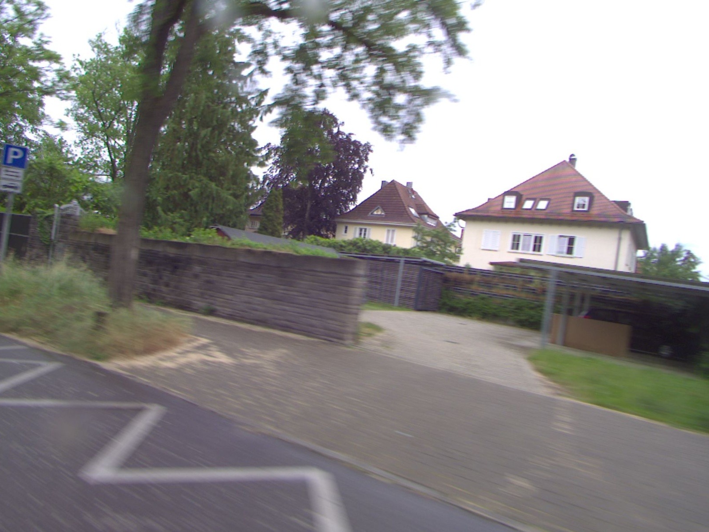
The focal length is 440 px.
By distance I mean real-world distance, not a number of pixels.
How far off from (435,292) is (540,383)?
51.3ft

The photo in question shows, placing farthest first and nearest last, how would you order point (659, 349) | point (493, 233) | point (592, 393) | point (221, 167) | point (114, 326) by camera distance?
1. point (493, 233)
2. point (221, 167)
3. point (659, 349)
4. point (592, 393)
5. point (114, 326)

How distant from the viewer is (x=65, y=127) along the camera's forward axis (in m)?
11.4

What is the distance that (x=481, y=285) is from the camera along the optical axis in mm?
23291

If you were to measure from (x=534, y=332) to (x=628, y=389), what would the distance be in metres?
12.8

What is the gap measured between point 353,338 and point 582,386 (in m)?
4.18

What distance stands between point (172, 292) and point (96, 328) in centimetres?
516

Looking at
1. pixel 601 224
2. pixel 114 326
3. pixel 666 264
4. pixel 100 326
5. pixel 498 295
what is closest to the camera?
pixel 100 326

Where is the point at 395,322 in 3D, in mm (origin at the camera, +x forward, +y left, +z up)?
(14902, -1372, -1858)

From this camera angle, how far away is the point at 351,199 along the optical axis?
51569 millimetres

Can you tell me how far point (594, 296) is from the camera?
20.4 metres

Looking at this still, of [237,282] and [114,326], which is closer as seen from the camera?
[114,326]

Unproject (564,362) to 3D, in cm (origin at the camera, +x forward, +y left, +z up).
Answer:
(1034, -485, -216)

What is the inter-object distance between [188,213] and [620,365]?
68.8 feet

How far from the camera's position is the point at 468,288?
23543mm

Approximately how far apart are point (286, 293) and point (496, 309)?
51.3 ft

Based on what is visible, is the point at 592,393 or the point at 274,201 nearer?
the point at 592,393

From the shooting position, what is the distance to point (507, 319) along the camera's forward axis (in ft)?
72.3

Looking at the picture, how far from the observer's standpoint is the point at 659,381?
9.11m

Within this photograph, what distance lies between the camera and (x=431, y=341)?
38.0ft

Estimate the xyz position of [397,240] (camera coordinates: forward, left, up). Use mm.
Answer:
(46301, -4501, 2585)

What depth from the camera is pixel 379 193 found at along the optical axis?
50.5 meters

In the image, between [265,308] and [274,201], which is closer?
[265,308]
